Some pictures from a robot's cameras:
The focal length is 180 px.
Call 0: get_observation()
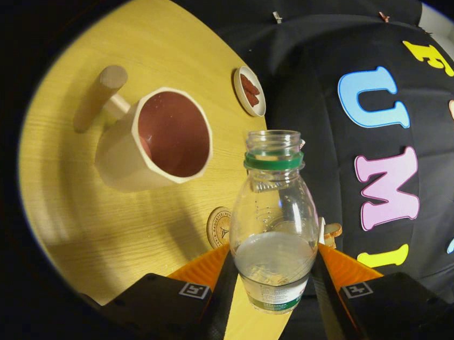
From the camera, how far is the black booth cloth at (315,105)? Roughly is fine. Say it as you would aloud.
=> Six hundred eighteen millimetres
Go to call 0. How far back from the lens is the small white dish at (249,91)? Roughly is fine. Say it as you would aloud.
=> Five hundred ninety-four millimetres
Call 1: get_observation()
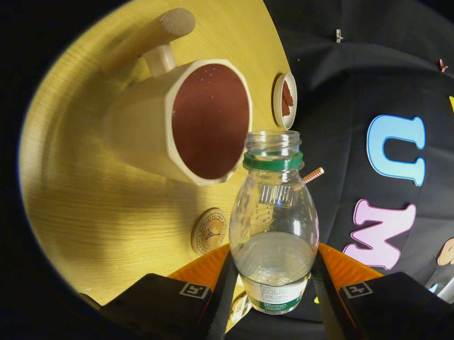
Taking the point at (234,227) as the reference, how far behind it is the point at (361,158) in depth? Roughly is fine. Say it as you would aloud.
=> Four hundred twenty-nine millimetres
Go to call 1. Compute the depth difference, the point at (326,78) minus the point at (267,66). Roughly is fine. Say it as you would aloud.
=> Two hundred forty-four millimetres
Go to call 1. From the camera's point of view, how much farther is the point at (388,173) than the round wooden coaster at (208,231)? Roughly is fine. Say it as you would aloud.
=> One hundred ninety-five millimetres
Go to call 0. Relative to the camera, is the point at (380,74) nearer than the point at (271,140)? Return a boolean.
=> False
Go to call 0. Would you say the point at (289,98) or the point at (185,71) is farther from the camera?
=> The point at (289,98)
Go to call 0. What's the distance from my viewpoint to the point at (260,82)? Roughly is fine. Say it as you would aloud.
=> Seven hundred seventy millimetres
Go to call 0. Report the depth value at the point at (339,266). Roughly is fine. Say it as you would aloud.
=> Seventy-nine millimetres
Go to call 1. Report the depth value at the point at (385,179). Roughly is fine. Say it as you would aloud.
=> Four hundred seventy-two millimetres
